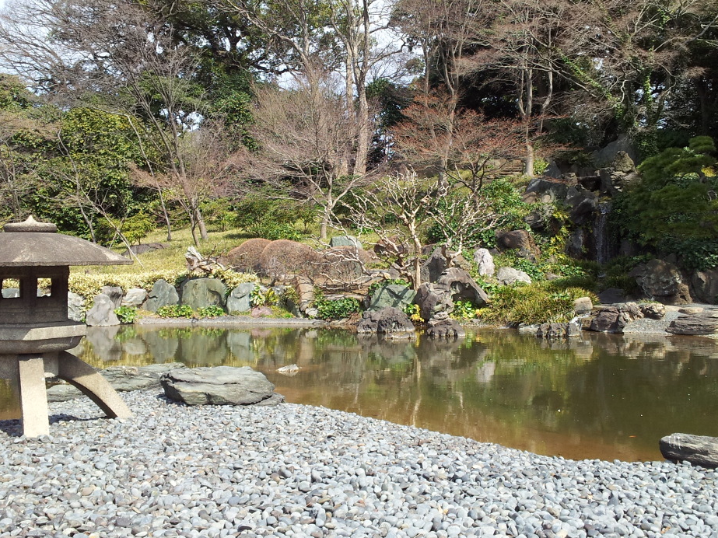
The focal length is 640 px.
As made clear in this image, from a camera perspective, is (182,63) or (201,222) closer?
(201,222)

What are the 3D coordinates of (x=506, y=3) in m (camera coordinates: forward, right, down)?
(18.30, 4.31, -7.76)

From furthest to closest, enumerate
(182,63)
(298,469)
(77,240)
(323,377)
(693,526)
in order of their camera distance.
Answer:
(182,63)
(323,377)
(77,240)
(298,469)
(693,526)

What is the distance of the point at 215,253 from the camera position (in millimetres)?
16249

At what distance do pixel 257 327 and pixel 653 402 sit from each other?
8230mm

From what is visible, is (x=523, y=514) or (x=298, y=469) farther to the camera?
(x=298, y=469)

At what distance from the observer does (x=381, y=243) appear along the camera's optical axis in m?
13.8

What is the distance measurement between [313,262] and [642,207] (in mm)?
7312

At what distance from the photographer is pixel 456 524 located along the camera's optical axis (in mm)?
3267

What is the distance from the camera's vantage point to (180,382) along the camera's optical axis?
245 inches

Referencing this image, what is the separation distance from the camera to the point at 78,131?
19.8 meters

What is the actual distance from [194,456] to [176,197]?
16030 mm

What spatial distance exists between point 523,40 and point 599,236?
6725mm

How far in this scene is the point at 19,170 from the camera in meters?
18.8

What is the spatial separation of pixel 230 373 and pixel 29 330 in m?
2.11

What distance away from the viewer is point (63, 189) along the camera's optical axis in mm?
19404

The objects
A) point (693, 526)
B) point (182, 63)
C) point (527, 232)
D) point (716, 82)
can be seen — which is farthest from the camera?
point (182, 63)

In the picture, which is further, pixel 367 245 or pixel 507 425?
pixel 367 245

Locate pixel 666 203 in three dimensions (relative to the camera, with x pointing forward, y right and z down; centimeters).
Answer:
(1281, 625, -134)

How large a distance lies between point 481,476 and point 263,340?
768 centimetres

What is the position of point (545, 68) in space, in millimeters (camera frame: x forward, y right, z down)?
(17939, 5333, -5722)

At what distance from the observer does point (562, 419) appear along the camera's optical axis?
5990mm

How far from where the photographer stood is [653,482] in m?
4.02
